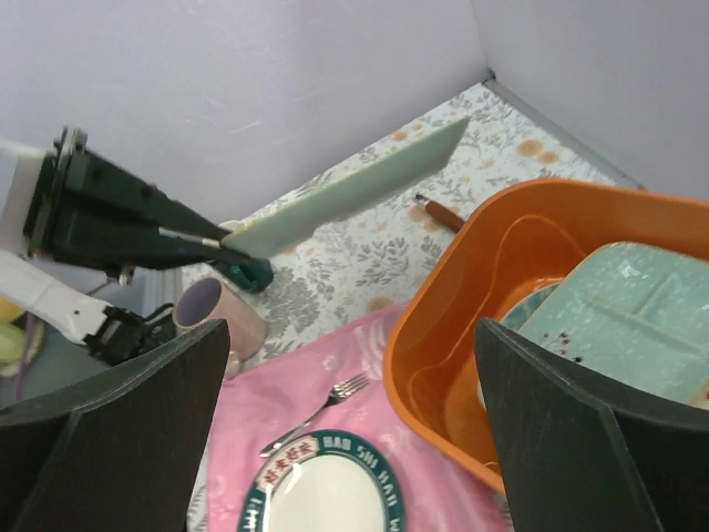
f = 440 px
farther item, the surface at column 71, row 217 vs the surface at column 542, row 24: the surface at column 542, row 24
the surface at column 670, row 85 or the surface at column 493, row 423 nearer camera: the surface at column 493, row 423
estimated depth of the surface at column 636, row 511: 66 mm
closest to lens, the surface at column 29, row 499 or the surface at column 203, row 505: the surface at column 29, row 499
Euclidean the surface at column 493, row 423–the surface at column 203, row 505: 545 mm
